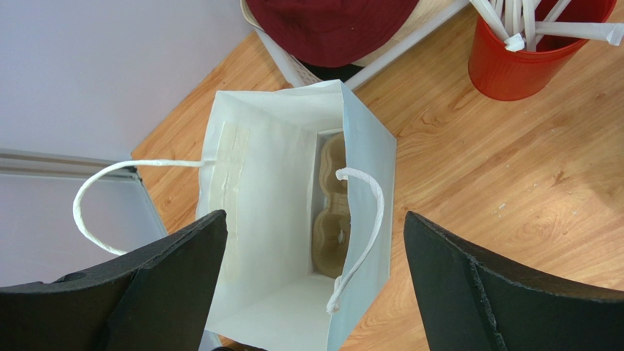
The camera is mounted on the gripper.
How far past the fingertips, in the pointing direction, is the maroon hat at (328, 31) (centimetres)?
29.7 centimetres.
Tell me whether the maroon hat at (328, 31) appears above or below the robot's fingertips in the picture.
Above.
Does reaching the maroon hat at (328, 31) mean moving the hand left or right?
Right.
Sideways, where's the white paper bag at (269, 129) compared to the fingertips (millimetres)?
53 millimetres to the left.
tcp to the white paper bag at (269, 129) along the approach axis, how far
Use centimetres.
18.7 centimetres.
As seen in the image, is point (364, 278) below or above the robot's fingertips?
Below.
